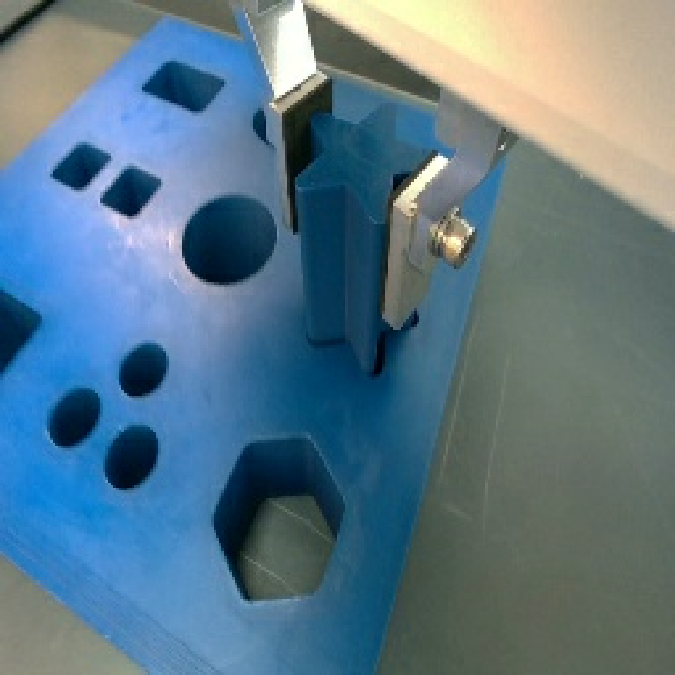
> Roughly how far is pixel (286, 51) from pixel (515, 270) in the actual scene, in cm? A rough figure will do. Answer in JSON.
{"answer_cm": 18}
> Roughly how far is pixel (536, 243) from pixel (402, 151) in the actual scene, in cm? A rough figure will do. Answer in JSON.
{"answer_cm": 18}
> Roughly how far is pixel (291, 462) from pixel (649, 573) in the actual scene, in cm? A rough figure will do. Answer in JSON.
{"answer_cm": 17}
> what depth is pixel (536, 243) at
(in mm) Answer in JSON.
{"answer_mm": 263}
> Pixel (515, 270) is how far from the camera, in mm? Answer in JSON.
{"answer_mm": 254}
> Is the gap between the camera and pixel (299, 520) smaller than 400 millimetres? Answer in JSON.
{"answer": true}
